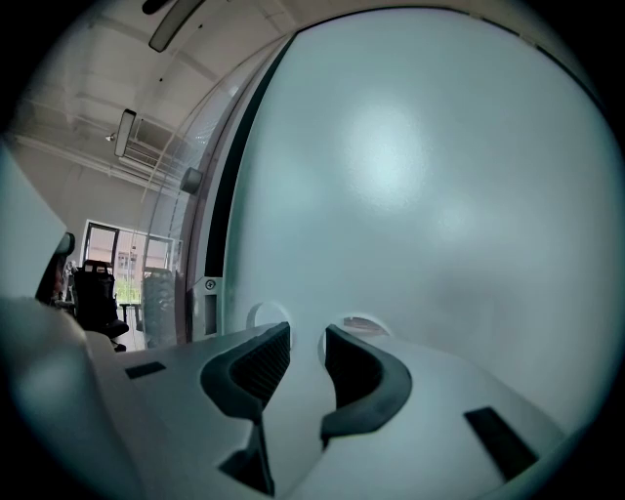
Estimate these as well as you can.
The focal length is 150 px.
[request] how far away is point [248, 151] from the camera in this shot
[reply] approximately 168 mm
